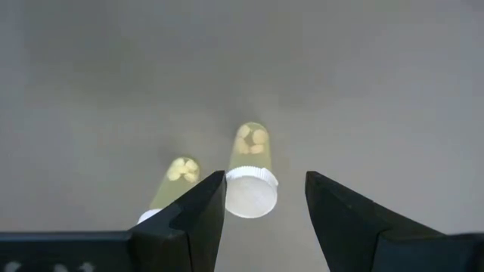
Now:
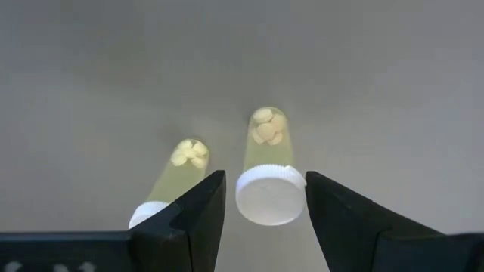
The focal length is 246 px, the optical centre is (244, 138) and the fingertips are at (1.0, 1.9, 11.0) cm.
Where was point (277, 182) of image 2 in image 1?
[252, 179]
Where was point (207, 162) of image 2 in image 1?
[198, 176]
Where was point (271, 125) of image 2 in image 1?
[251, 138]
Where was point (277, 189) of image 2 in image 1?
[253, 185]
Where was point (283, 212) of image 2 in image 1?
[260, 206]
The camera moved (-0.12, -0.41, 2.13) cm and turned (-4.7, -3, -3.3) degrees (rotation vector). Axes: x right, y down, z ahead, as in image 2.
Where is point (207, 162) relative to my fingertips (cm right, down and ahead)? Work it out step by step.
In image 1: (198, 176)
Lens distortion: small
Corrected for the turn = (198, 176) rotated by (4.7, 3, 3.3) degrees = (210, 153)
Disparity in y = 153 - 162 = -9 px, too small to triangulate
Depth ≈ 15.5 cm
Right of the camera = (x - centre x) × depth / focal length = (207 - 244) × 15.5 / 246 = -2.3 cm
Down from the camera = (y - centre y) × depth / focal length = (162 - 138) × 15.5 / 246 = 1.5 cm
From the fingertips = (right, down, depth) - fingertips = (-2.3, 1.5, 15.5) - (1.0, 1.9, 11.0) = (-3.3, -0.4, 4.5) cm
Between the fingers? no
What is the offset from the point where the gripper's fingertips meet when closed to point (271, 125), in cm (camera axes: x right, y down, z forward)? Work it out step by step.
In image 1: (251, 138)
Lens distortion: small
Corrected for the turn = (251, 138) rotated by (4.7, 3, 3.3) degrees = (265, 119)
Disparity in x = 265 - 271 = -6 px, too small to triangulate
Depth ≈ 12.5 cm
Right of the camera = (x - centre x) × depth / focal length = (271 - 244) × 12.5 / 246 = 1.4 cm
Down from the camera = (y - centre y) × depth / focal length = (125 - 138) × 12.5 / 246 = -0.7 cm
From the fingertips = (right, down, depth) - fingertips = (1.4, -0.7, 12.5) - (1.0, 1.9, 11.0) = (0.4, -2.6, 1.5) cm
Between the fingers? no
